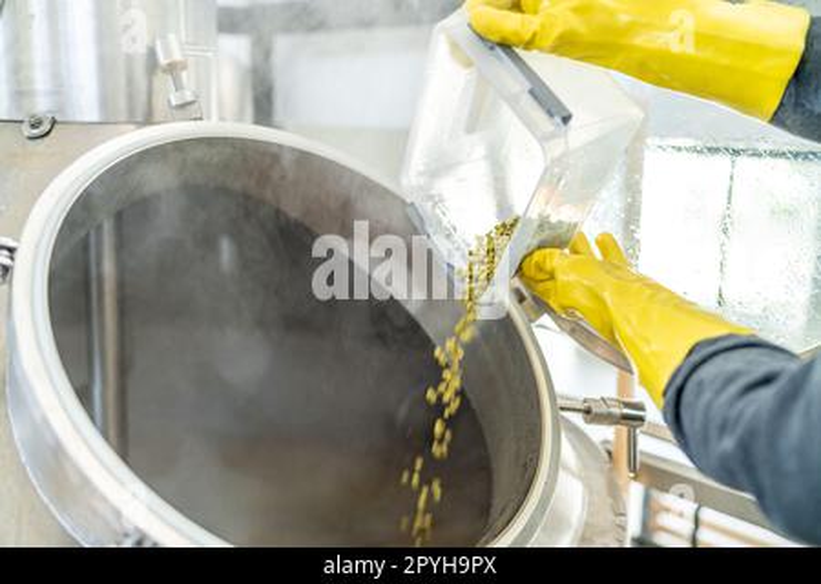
- Let me know the depth of the yellow rubber glove at x=624, y=307. A rough figure will do.
- About 1.2 meters.
- Let me know the depth of the clear plastic container. A rough figure will do.
- About 1.3 meters.
